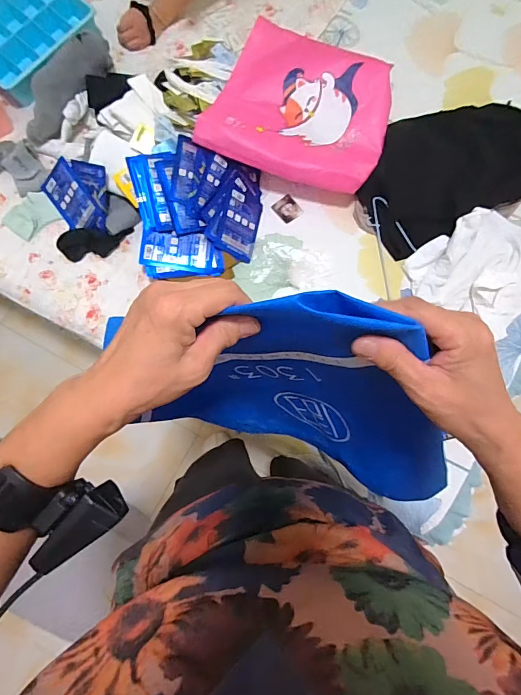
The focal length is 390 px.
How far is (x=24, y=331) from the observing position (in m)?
1.36

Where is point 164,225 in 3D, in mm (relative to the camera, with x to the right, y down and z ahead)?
(-221, -281, 901)

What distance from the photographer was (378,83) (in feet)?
3.23

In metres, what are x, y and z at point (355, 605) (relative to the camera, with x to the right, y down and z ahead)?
(0.058, 0.159, 0.240)

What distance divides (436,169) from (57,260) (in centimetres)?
96.4

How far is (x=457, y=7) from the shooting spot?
45.79 inches

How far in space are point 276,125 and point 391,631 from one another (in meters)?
1.05

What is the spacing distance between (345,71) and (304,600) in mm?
1154

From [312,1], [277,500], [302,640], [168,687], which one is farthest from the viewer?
[312,1]

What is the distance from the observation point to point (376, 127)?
1.00 m

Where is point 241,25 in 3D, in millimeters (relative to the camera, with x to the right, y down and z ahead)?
(-52, -875, 1063)

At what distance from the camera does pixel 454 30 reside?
1104mm

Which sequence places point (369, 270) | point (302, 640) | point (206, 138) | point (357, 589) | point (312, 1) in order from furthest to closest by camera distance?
1. point (312, 1)
2. point (369, 270)
3. point (206, 138)
4. point (357, 589)
5. point (302, 640)

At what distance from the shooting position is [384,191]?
3.235ft

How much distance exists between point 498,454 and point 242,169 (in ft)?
2.99

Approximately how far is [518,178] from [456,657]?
1138 mm

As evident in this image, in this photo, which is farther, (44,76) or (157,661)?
(44,76)

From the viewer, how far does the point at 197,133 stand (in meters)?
0.89

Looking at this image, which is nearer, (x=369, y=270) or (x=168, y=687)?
(x=168, y=687)

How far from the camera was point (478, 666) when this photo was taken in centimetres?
21.2

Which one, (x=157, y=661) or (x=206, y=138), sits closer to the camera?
(x=157, y=661)

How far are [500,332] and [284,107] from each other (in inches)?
30.95

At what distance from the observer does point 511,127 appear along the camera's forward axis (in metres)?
1.02
